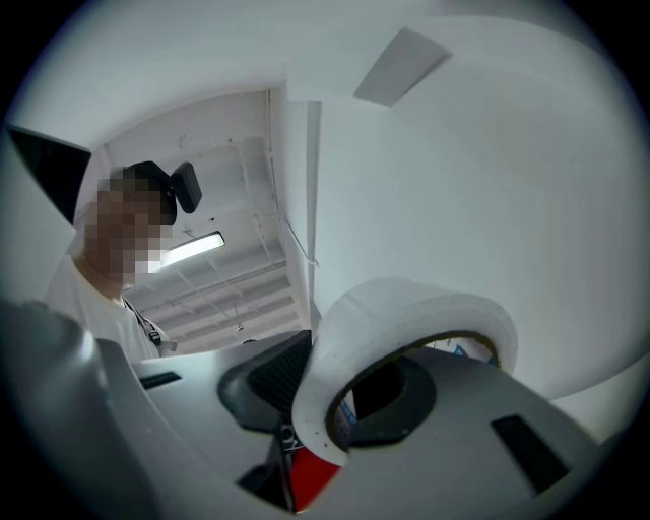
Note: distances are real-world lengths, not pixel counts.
Pixel [369, 276] and pixel [253, 239] are 2.34 meters apart.
Of pixel [253, 239] and pixel [369, 276], the camera is farther from pixel [253, 239].
A string stretched from pixel [235, 302] to pixel [264, 308] would measure 0.96 meters.
Pixel [402, 271] has a depth from the camera of 0.59 meters.
In this photo, of pixel [264, 308] and pixel [233, 235], the more distant one is pixel [264, 308].
Measured from the camera, pixel [235, 302] is 3.42 meters away.
From the lens, pixel [271, 285] is about 3.76 meters away.
